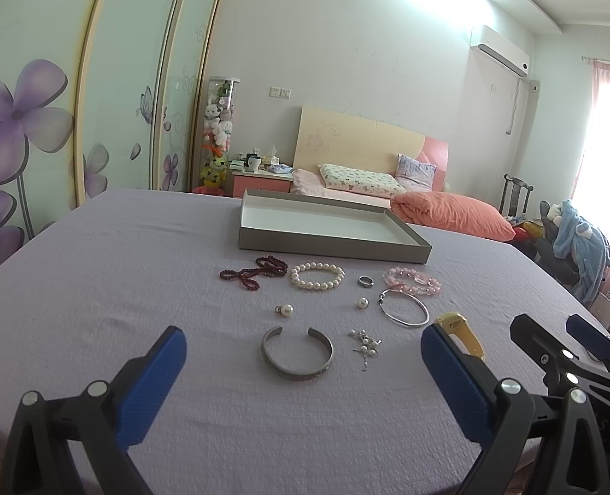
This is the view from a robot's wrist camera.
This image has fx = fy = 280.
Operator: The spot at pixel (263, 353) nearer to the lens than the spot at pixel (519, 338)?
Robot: no
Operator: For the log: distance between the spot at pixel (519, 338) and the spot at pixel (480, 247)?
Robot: Looks like 24.3 inches.
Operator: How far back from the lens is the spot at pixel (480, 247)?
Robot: That's 25.2 inches.
